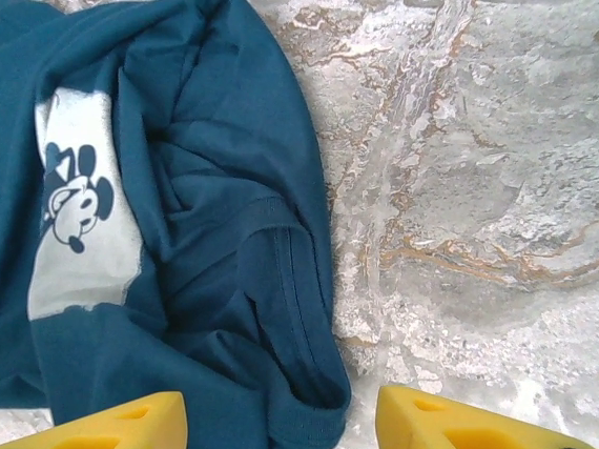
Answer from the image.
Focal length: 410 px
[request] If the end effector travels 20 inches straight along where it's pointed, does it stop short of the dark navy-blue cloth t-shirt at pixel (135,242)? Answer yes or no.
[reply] No.
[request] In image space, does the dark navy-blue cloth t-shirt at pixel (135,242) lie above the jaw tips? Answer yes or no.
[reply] Yes.
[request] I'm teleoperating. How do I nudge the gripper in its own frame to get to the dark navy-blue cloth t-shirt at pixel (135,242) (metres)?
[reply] left 0.095 / down 0.039 / forward 0.183
